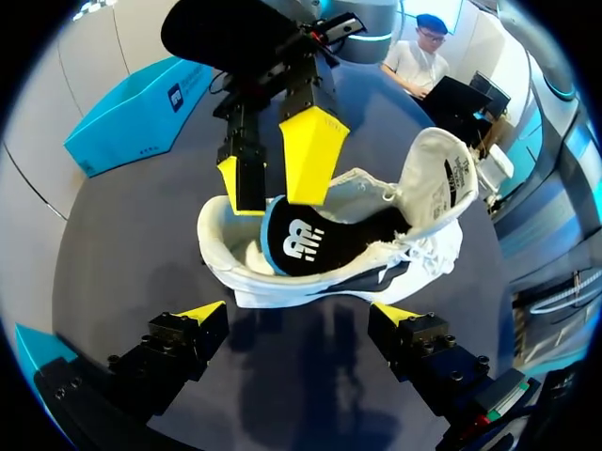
camera distance the surface at (373, 138) minus the surface at (355, 362) ... 0.161 m
lens-to-surface at (168, 135) distance ... 0.291 m
deeper of the surface at (208, 221) and the surface at (309, 342) ... the surface at (309, 342)
the surface at (187, 216) z distance from camera ... 0.242 m
the surface at (143, 164) depth from viewpoint ... 0.289 m
3D dist the surface at (208, 221) to the surface at (355, 362) ... 0.197 m
